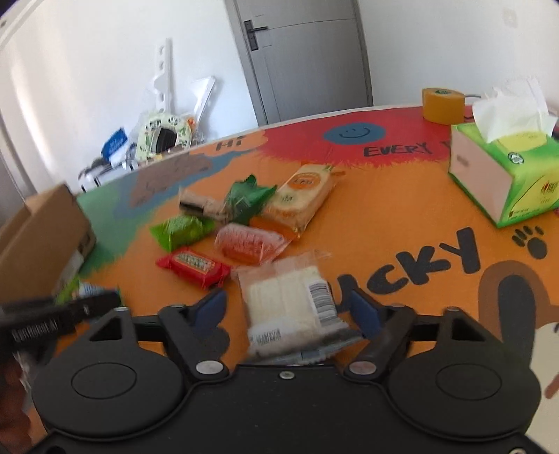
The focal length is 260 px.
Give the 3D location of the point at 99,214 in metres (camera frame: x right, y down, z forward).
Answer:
(-0.328, -0.029, 0.370)

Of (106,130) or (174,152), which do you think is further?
(106,130)

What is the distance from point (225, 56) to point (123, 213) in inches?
62.63

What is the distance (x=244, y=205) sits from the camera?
8.84 inches

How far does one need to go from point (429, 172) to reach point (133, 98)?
2.042 metres

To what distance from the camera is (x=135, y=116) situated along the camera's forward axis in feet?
5.314

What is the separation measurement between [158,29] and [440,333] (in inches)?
80.85

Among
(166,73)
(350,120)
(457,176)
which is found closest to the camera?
(457,176)

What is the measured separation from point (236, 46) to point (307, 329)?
1.842m

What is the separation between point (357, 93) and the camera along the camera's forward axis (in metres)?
1.669

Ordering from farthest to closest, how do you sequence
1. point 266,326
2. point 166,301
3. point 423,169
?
point 423,169 → point 166,301 → point 266,326

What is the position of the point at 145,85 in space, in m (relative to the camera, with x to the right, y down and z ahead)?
(-1.027, -1.056, 1.481)

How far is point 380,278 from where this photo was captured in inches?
6.68

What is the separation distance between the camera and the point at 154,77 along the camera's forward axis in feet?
4.518

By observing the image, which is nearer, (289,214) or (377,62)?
(289,214)

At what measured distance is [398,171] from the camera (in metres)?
0.265

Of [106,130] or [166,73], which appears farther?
[106,130]

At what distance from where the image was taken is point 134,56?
4.325ft

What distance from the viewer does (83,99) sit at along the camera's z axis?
1427mm

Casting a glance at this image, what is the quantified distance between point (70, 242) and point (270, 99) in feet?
5.626

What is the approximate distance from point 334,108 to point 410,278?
1.845 meters

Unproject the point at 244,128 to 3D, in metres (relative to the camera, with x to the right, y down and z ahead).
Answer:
(-0.310, -0.747, 1.793)

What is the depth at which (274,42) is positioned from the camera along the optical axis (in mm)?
1405
